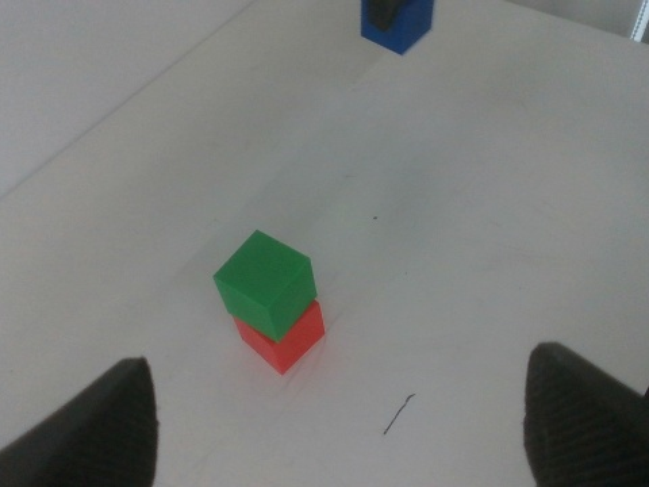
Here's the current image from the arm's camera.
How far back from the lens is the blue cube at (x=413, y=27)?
It's roughly 0.483 metres from the lens.
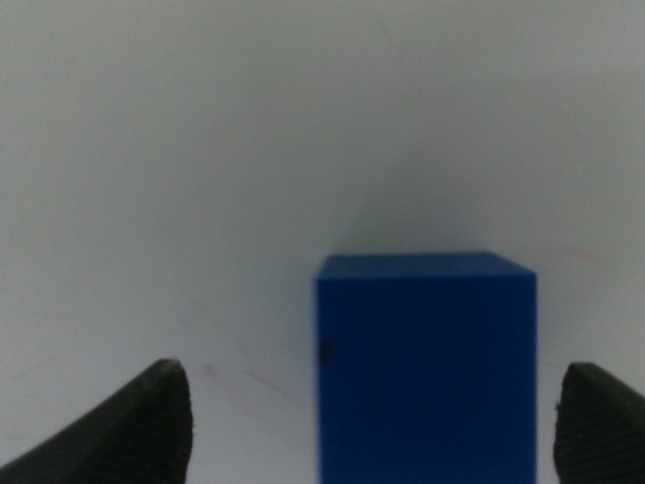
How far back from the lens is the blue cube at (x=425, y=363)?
It's roughly 0.135 metres from the lens.
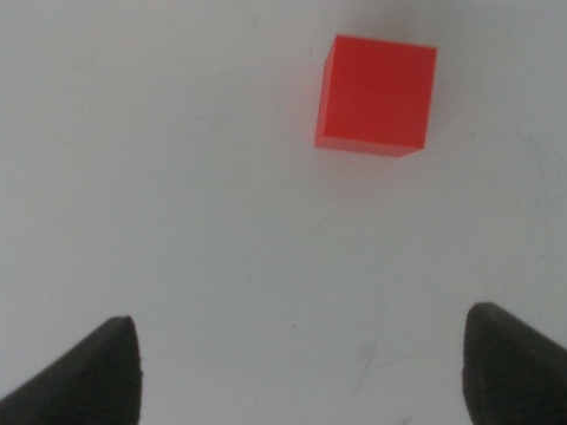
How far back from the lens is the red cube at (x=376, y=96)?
It's roughly 0.256 metres from the lens.
